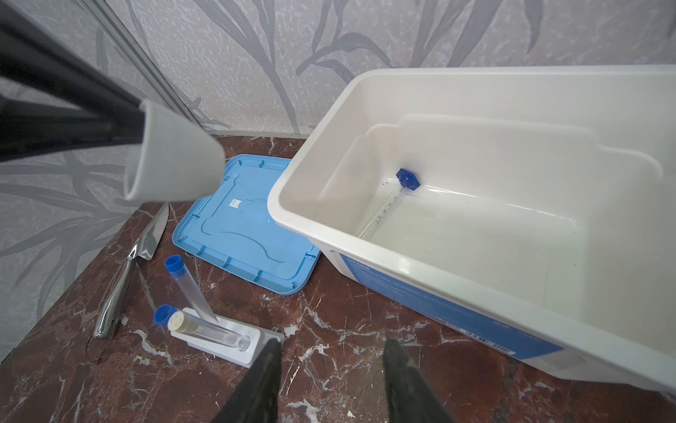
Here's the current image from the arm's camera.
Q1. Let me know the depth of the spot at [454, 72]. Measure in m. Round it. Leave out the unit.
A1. 0.26

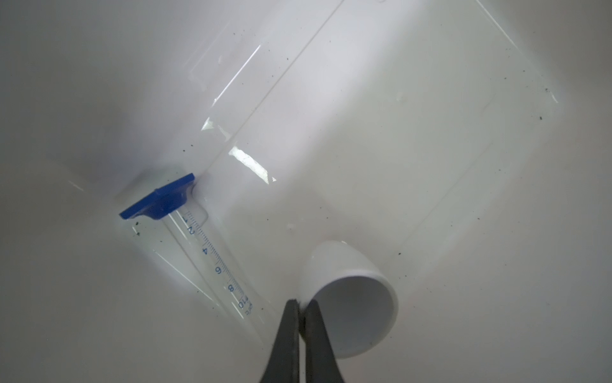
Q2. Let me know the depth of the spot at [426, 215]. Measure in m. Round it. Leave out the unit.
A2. 0.16

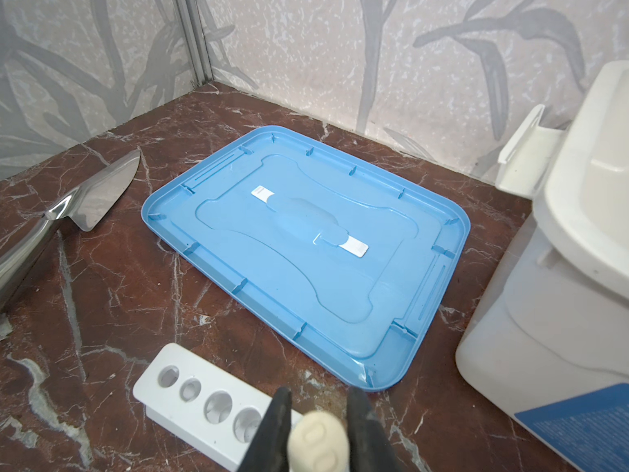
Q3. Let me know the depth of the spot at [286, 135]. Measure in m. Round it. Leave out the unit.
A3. 0.44

